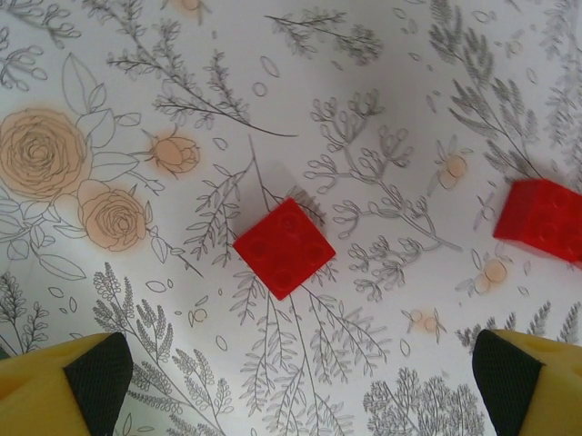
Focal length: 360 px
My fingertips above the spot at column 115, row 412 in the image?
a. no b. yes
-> b
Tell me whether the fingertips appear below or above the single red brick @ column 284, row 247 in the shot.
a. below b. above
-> a
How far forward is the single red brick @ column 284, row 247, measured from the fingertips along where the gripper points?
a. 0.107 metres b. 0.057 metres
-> b
